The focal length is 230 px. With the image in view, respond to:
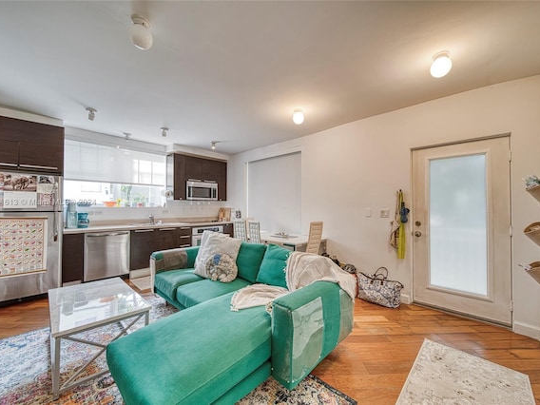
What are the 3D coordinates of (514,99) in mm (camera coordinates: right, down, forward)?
(2548, -1073, 2283)

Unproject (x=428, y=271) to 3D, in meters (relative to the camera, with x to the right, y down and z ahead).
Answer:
(2.04, 0.89, 2.87)

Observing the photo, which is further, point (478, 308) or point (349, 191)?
point (349, 191)

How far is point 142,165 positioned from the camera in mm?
4878

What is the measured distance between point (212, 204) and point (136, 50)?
4233 millimetres

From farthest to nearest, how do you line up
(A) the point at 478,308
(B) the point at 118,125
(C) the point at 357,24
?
(B) the point at 118,125
(A) the point at 478,308
(C) the point at 357,24

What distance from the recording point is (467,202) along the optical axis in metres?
2.62

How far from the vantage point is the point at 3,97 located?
115 inches

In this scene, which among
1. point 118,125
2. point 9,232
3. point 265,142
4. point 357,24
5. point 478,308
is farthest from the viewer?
point 265,142

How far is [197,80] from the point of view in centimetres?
245

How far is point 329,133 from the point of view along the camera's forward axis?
3.93 m

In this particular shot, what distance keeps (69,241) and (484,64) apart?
5.60 m

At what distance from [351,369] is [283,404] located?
64 cm

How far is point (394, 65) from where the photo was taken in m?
2.11

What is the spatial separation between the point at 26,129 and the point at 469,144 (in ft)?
18.8

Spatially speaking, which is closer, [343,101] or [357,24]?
[357,24]

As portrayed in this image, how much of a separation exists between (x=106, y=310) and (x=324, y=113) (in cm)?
330

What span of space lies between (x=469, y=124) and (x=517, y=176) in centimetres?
74

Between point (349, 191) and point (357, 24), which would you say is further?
point (349, 191)

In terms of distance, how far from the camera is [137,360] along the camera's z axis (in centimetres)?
128

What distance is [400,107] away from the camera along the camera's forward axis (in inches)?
120

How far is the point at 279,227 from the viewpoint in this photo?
193 inches

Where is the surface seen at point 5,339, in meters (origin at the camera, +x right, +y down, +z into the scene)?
(-2.54, 1.32, 2.31)
